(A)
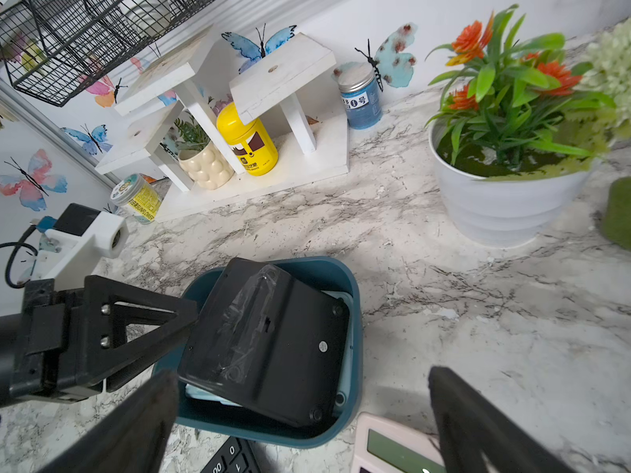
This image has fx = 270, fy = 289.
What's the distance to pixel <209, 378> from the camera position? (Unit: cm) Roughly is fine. 21
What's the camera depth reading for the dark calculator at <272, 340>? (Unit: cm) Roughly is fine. 23
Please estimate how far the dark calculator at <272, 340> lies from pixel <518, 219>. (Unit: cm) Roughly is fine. 24
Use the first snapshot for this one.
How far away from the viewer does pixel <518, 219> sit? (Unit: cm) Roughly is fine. 25
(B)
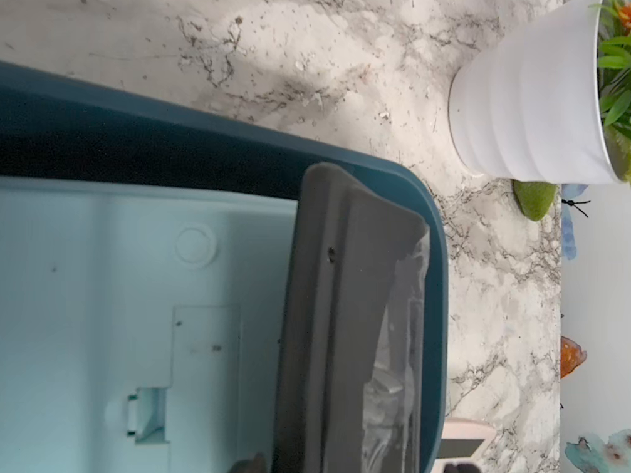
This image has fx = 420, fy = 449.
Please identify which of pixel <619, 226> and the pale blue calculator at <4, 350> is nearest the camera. pale blue calculator at <4, 350>
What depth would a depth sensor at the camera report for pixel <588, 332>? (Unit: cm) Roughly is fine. 55
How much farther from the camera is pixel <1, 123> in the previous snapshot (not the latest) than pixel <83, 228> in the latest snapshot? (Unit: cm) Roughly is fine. 46
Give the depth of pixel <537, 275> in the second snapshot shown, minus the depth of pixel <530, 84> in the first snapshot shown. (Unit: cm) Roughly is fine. 29
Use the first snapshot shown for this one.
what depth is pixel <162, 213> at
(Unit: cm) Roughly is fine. 60
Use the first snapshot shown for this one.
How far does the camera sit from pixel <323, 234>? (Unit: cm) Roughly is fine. 40
